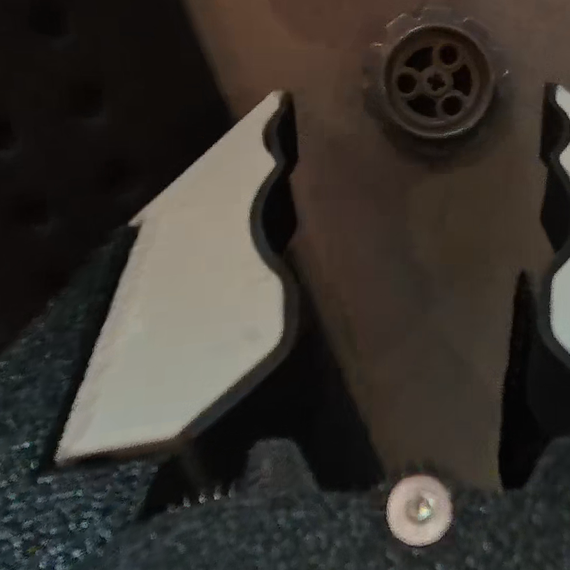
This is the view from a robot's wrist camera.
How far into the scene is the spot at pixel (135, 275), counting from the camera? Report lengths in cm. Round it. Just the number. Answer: 9
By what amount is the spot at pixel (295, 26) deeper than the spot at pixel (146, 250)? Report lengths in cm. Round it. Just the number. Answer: 6
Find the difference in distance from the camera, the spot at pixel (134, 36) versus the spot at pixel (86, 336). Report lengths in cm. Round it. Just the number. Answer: 6
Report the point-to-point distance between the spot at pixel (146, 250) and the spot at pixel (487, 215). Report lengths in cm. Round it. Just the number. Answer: 10
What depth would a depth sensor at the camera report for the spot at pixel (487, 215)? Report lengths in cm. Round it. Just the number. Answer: 16
